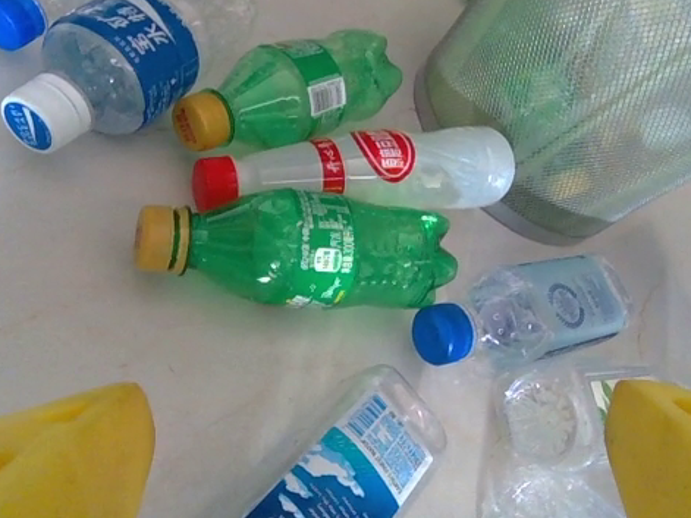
In a left-right flipped copy of this image, is the blue-labelled bottle at <122, 57> to the left or right of the gripper?
Answer: right
Hooking the blue-labelled bottle at <122, 57> and towing it rightward across the picture would take it which way, toward the centre or away from the centre?
Answer: toward the centre
Would shifting the blue cap at <8, 15> a little to the left in the picture bring it closer to the barcode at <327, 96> there?
Answer: no
Poking the red cap at <216, 172> so it moves toward the image's vertical centre line: left or right side?
Answer: left
Seen from the camera, does reaching the barcode from its right put the hand between the blue cap at <8, 15> and the barcode?
Answer: no
